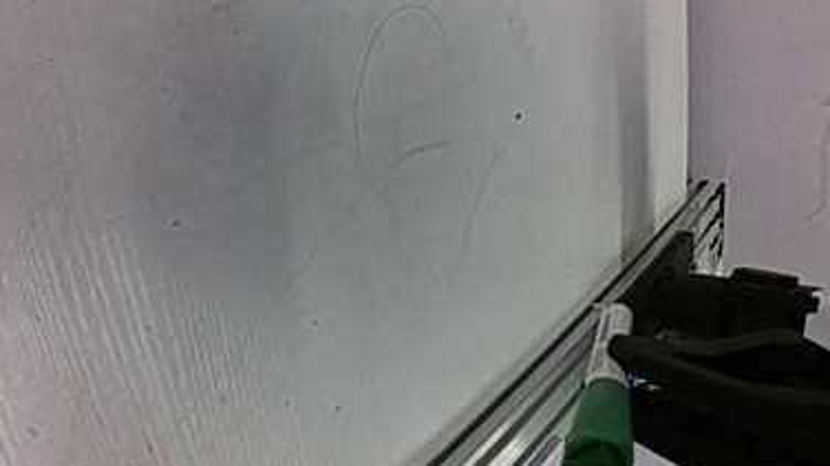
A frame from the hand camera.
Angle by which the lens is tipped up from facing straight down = 55°
